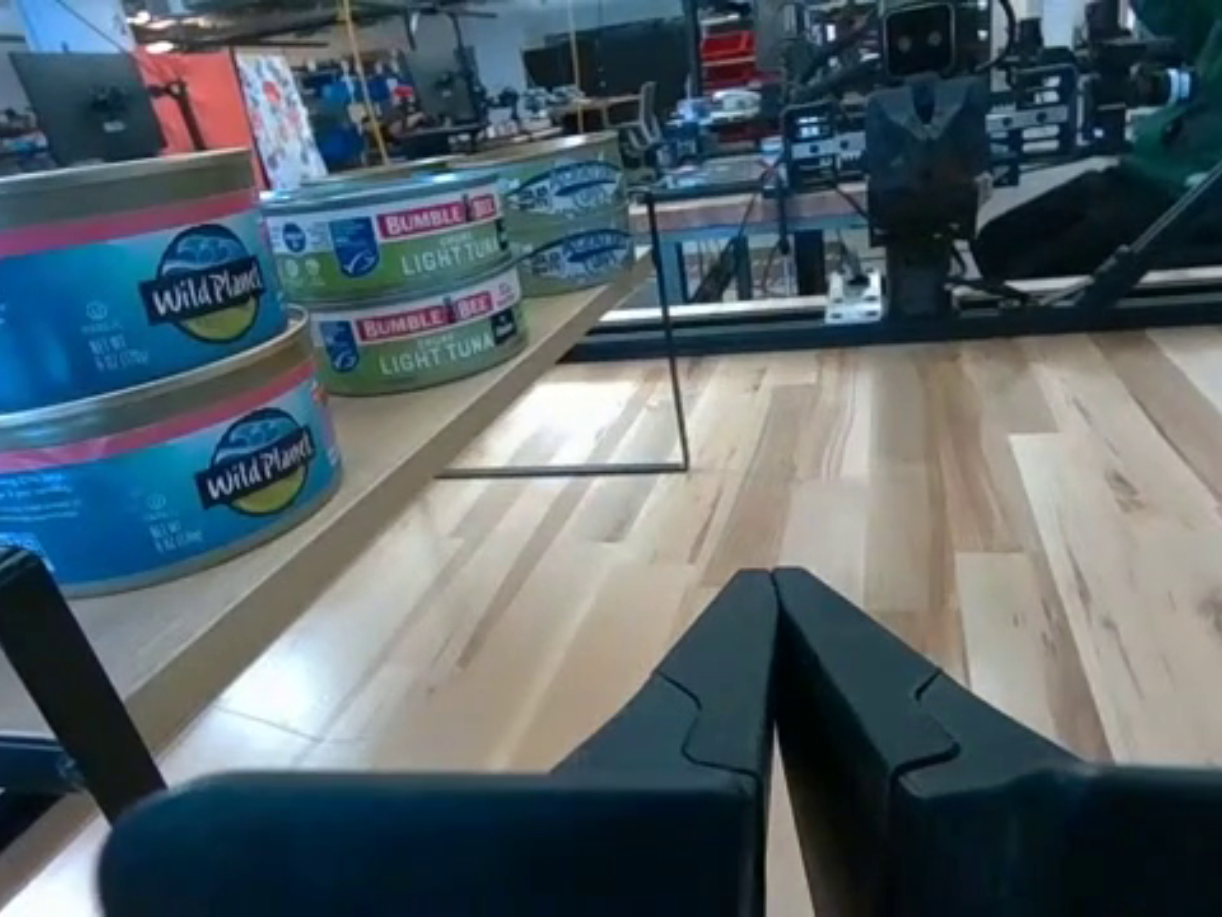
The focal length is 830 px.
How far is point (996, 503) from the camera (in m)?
0.45
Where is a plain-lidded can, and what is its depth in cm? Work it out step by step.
Pixel: (77, 278)
Endpoints: (59, 172), (88, 394)
Size in the image = sqrt((88 - 59)^2 + (394 - 172)^2) = 224 px
Actual size ≈ 4.1 cm
Distance from the camera = focal length * actual size / size in the image = 830 * 4.1 / 224 = 15.2 cm
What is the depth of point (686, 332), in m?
0.78
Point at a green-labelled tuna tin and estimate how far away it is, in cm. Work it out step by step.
Pixel: (411, 342)
Endpoints: (411, 295), (432, 385)
Size in the image = sqrt((432 - 411)^2 + (385 - 295)^2) = 92 px
Actual size ≈ 3.1 cm
Distance from the camera = focal length * actual size / size in the image = 830 * 3.1 / 92 = 28.0 cm
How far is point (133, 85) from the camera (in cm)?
379.0
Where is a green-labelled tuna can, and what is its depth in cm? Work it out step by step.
Pixel: (576, 258)
Endpoints: (568, 227), (583, 286)
Size in the image = sqrt((583 - 568)^2 + (286 - 227)^2) = 61 px
Actual size ≈ 2.8 cm
Distance from the camera = focal length * actual size / size in the image = 830 * 2.8 / 61 = 38.1 cm
